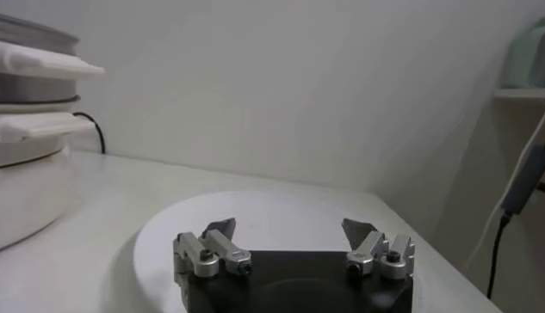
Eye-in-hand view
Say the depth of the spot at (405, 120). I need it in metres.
It's about 0.631 metres away.

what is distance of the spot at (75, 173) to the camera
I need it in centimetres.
I'd estimate 50.1 centimetres.

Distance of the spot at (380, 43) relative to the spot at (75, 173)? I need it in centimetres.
Just about 64.1 centimetres.

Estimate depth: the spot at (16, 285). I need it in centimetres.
The camera is 24.8 centimetres from the spot at (16, 285).

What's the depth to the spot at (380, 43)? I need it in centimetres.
The depth is 58.7 centimetres.

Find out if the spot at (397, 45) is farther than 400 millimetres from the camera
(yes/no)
yes

